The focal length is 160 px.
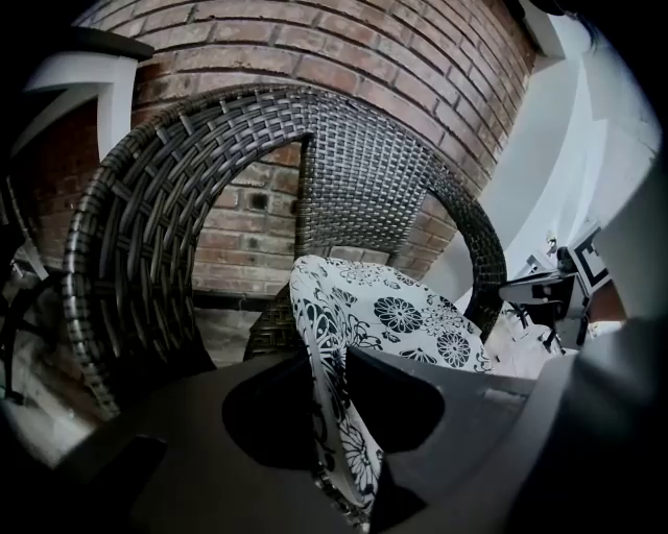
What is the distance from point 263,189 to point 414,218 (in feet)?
1.119

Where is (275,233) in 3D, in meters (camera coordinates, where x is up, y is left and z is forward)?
(0.088, 0.150, 0.381)

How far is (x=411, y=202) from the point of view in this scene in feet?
0.996

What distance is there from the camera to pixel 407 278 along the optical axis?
32.7cm

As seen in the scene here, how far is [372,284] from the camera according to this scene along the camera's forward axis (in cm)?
28.3

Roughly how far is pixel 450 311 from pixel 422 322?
0.093 m

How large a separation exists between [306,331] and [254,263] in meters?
0.393

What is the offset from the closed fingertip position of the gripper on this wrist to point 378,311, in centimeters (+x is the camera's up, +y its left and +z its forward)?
(-2.0, -6.5, 14.1)

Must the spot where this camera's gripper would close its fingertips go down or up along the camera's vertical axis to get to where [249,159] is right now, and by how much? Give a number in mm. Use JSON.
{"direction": "up", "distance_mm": 157}

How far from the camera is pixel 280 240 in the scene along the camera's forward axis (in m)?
0.399

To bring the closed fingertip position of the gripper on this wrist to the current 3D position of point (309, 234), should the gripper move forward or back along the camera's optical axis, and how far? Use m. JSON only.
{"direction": "forward", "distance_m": 0.136}

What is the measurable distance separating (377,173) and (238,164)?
0.230 metres

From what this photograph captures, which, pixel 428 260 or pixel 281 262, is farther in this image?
pixel 428 260

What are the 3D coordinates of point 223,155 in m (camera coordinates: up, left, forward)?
(0.091, 0.090, 0.097)

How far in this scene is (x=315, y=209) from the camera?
0.231 m

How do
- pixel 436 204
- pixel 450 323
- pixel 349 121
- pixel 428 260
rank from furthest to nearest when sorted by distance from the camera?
pixel 428 260
pixel 436 204
pixel 450 323
pixel 349 121

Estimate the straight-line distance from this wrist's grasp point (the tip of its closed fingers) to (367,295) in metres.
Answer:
0.159

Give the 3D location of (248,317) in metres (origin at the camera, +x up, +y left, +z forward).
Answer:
(-0.194, 0.329, 0.550)

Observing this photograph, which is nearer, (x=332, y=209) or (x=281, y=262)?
(x=332, y=209)

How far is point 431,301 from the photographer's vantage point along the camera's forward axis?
31.0 centimetres

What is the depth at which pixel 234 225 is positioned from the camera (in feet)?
1.116

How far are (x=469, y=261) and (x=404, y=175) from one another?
46.1 centimetres

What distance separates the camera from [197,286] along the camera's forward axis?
0.429 metres

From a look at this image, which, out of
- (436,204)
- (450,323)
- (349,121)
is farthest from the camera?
(436,204)

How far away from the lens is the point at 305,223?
23.3cm

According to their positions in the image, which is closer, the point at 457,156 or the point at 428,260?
the point at 457,156

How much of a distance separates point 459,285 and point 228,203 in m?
0.791
